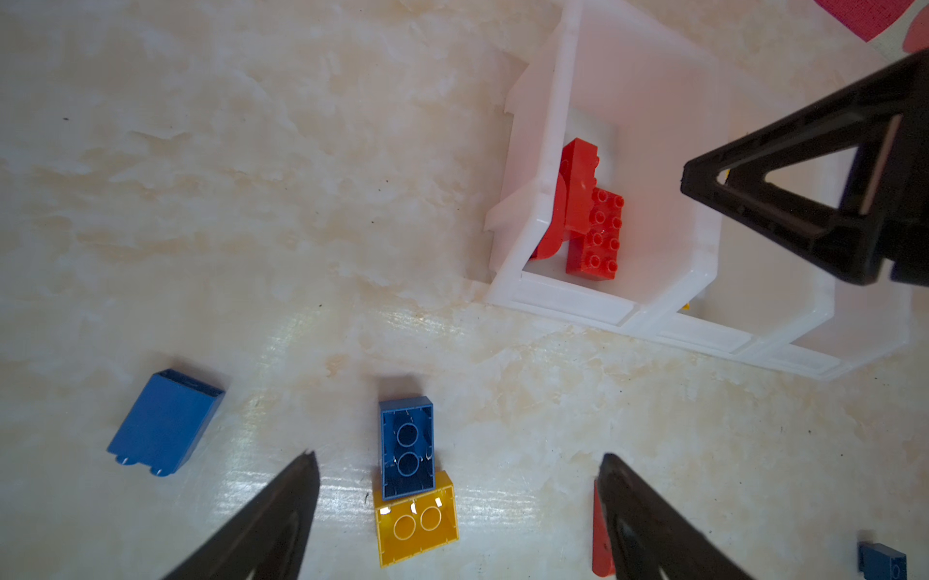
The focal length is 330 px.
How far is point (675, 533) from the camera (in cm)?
6.4
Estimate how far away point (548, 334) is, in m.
0.256
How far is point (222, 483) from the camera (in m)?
0.184
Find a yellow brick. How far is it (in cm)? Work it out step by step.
Position in the image: (417, 520)
Endpoints: (377, 526), (454, 510)
Apparent size = √((454 - 377)² + (526 - 510)²) = 79 px
Real size ≈ 4.7 cm
Depth = focal length × real size / apparent size = 330 × 4.7 / 79 = 19.6 cm
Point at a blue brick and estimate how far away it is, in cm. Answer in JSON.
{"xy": [162, 427], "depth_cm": 16.5}
